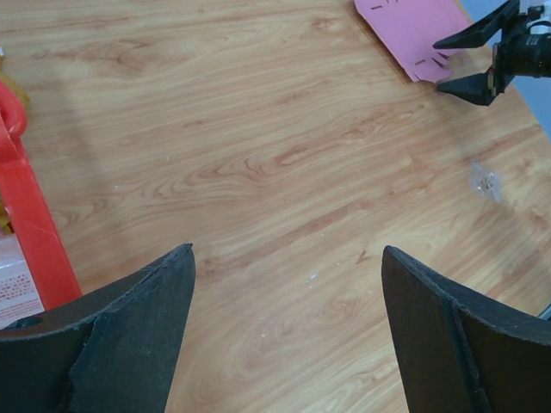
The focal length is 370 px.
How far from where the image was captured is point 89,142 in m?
0.414

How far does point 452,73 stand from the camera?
657mm

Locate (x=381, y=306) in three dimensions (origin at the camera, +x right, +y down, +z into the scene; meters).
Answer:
(0.133, 0.125, 0.457)

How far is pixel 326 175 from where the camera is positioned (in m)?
0.497

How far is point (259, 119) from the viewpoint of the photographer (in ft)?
1.617

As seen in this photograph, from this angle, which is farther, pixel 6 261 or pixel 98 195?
pixel 98 195

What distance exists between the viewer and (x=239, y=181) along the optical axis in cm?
45.4

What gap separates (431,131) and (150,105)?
425mm

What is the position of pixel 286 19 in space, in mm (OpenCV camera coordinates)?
(17, -286, 569)

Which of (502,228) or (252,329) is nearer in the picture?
(252,329)

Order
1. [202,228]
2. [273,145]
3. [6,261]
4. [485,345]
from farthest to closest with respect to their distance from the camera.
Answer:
1. [273,145]
2. [202,228]
3. [6,261]
4. [485,345]

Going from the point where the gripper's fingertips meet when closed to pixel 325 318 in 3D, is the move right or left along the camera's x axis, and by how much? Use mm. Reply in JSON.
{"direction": "right", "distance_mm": 53}

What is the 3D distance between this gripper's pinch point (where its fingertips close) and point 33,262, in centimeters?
10.6

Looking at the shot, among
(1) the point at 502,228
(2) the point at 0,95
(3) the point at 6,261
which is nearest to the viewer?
(2) the point at 0,95

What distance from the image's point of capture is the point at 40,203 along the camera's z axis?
16.5 cm

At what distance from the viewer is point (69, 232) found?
0.377 meters

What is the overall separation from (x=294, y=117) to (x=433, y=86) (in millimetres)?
285

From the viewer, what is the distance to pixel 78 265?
370 mm

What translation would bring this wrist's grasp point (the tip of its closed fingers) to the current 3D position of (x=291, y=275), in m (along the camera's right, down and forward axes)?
(0.014, 0.062, 0.286)

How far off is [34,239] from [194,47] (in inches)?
16.00

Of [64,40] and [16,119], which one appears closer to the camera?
[16,119]

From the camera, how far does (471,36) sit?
0.519m

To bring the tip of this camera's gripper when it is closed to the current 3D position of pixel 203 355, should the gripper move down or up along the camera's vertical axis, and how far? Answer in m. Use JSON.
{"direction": "down", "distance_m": 0.132}

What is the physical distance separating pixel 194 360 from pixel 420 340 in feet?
1.044

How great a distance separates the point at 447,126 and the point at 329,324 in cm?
39.3

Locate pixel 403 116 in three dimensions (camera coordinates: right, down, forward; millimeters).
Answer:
(202, -142, 579)

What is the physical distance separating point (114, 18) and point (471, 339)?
1.765 feet
